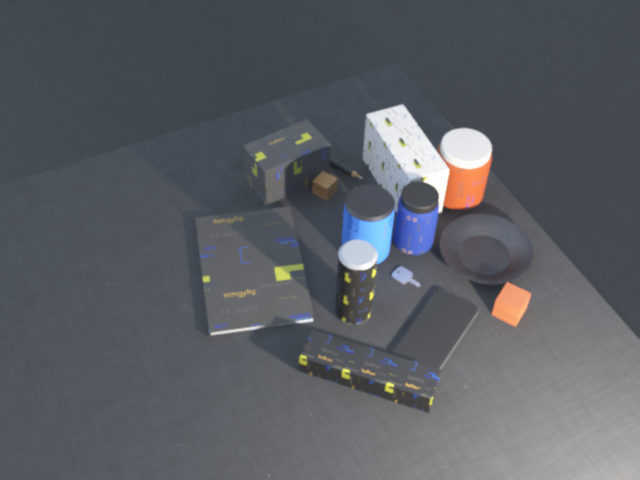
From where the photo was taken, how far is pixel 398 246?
135.7 cm

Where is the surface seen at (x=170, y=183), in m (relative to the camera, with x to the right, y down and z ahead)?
(-0.246, -0.093, 1.450)

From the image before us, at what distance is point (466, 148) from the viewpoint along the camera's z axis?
53.53 inches

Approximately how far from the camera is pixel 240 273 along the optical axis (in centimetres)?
131.7

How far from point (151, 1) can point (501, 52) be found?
1.151 metres

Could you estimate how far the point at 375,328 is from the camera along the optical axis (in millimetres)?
1269

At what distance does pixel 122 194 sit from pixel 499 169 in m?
1.289

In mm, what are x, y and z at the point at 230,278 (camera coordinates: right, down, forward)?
(-133, 57, 1311)

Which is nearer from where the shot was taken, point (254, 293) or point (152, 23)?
point (254, 293)

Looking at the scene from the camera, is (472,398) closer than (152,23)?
Yes

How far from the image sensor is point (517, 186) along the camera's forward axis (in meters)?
2.381

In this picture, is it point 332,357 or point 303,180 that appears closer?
point 332,357

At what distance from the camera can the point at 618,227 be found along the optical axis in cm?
229.1

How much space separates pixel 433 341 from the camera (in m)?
1.247

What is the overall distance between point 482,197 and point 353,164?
0.223m

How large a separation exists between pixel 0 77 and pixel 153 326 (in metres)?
1.662

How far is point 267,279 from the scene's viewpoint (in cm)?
131.1

